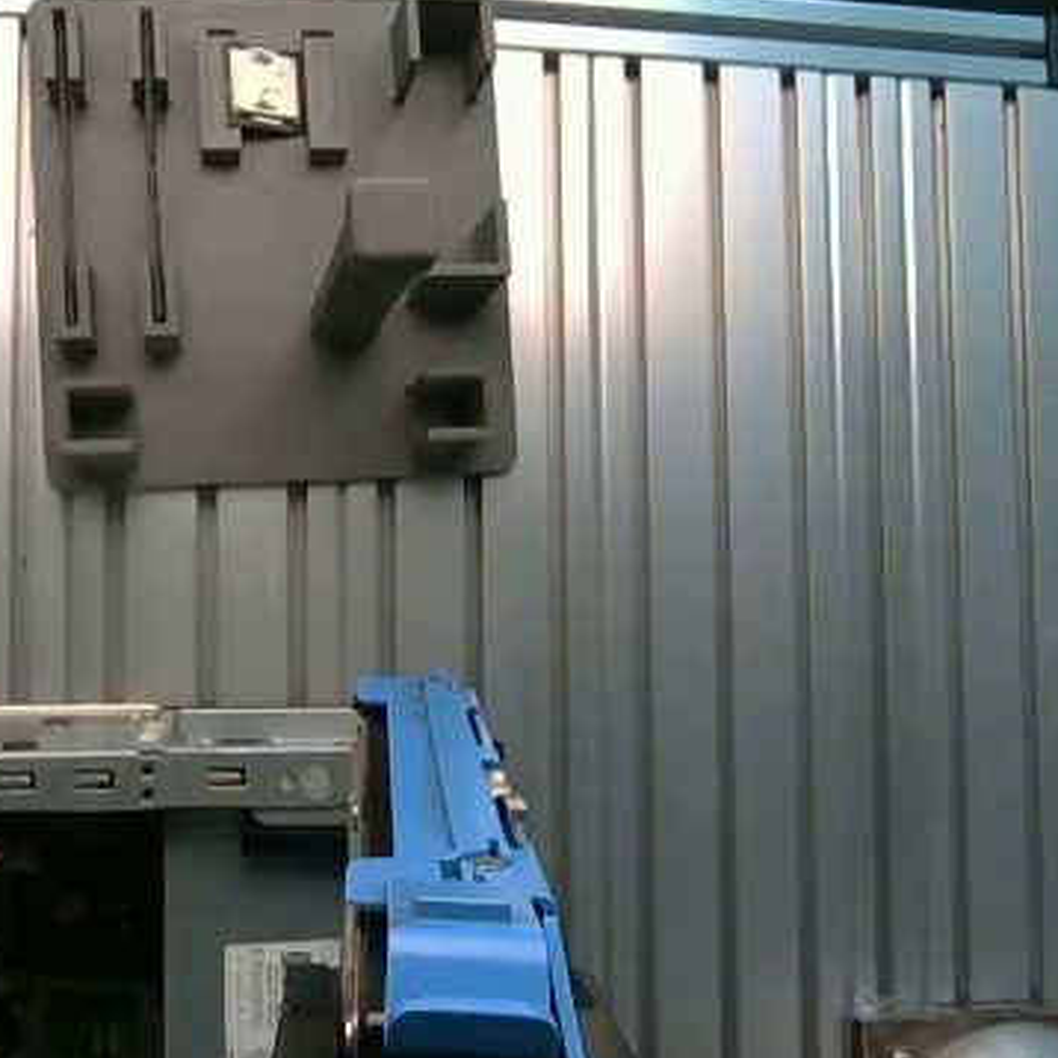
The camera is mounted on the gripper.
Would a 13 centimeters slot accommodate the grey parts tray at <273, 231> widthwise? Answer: no
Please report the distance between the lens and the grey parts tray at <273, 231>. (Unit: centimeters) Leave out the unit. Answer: 52
